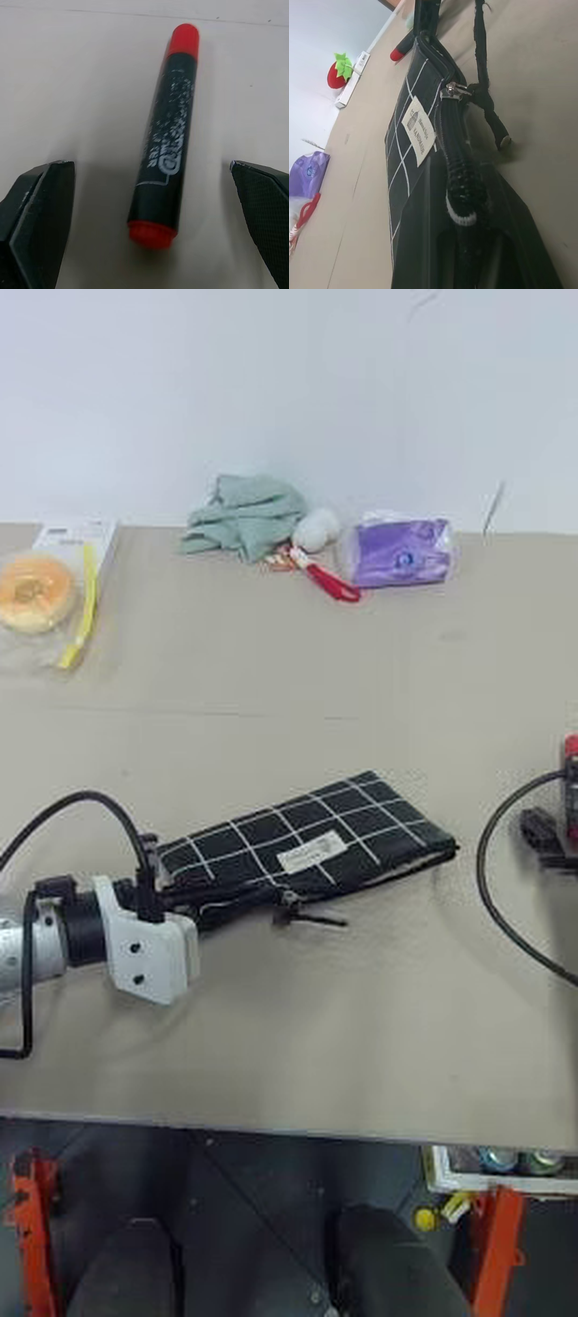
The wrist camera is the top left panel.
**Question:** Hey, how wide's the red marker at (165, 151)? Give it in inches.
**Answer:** Best guess: 0.7 inches.

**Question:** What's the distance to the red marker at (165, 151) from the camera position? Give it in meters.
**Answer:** Maybe 0.092 meters.

